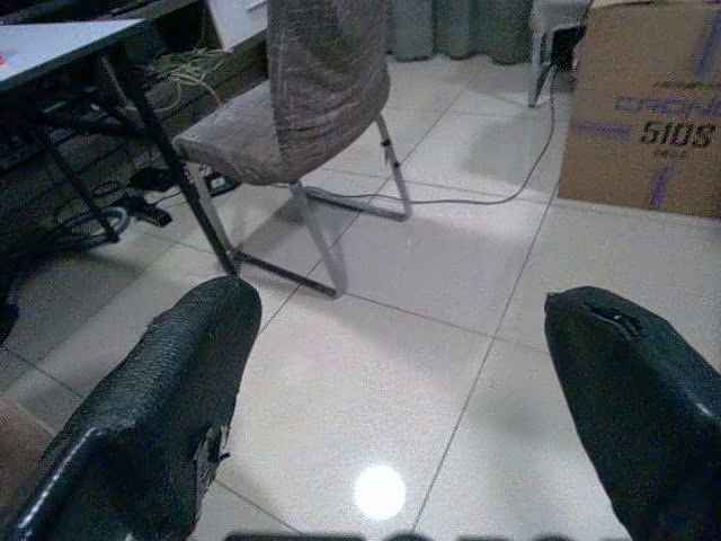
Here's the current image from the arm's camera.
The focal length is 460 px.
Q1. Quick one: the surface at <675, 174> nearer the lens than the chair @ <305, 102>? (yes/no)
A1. no

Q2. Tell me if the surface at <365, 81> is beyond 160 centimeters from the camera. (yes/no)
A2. no

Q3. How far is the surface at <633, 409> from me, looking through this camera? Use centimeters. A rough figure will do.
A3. 7 centimeters

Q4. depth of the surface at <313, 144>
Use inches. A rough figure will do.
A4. 38 inches

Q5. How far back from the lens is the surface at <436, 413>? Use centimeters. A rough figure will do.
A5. 97 centimeters

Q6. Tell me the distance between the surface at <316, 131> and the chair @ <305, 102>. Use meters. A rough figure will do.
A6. 0.07 meters

